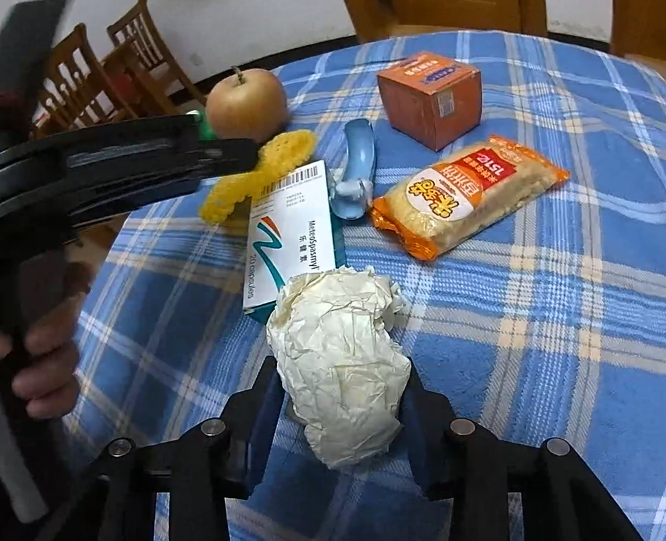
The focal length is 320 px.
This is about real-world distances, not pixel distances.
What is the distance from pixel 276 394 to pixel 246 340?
6.7cm

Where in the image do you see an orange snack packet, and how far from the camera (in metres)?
[469, 193], 0.137 metres

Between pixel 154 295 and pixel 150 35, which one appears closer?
pixel 154 295

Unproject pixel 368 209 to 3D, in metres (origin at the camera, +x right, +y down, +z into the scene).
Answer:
(0.018, -0.032, 0.166)

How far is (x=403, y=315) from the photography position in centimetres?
14.1

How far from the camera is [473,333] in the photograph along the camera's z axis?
126 mm

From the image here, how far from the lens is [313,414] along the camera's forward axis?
95mm

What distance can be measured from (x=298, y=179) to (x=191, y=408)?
0.143m

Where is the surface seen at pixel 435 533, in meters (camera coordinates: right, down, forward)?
(0.039, 0.100, 0.089)

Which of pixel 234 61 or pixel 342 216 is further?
pixel 234 61

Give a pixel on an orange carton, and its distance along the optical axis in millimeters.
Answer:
(430, 98), 153 millimeters

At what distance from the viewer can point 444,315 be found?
0.134 meters

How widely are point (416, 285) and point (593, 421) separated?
102mm

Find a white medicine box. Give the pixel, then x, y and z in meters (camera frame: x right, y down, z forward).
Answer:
[291, 231], at (-0.021, -0.020, 0.164)

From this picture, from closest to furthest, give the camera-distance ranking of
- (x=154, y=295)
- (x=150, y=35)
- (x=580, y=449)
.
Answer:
(x=580, y=449) < (x=154, y=295) < (x=150, y=35)

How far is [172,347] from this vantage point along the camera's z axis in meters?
0.180

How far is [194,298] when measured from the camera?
7.59 inches

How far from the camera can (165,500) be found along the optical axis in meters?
0.128

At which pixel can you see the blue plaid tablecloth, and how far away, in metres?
(584, 320), 0.109 metres

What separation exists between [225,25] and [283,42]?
0.393m

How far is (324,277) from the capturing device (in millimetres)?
115

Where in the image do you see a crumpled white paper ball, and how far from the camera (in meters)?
[343,363], 0.094 meters
